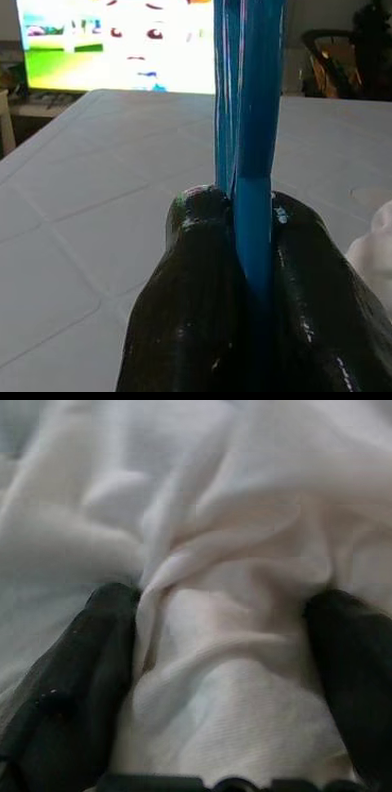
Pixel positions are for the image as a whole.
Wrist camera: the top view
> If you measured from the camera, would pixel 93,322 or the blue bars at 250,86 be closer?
Going with the blue bars at 250,86.
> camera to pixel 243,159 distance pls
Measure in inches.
Maybe 2.9 inches.
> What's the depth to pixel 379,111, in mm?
It's 845 millimetres away.
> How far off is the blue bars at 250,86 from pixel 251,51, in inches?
I'd say 0.2 inches.
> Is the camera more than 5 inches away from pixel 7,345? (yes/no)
Yes.
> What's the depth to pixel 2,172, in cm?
Its depth is about 46.3 centimetres.
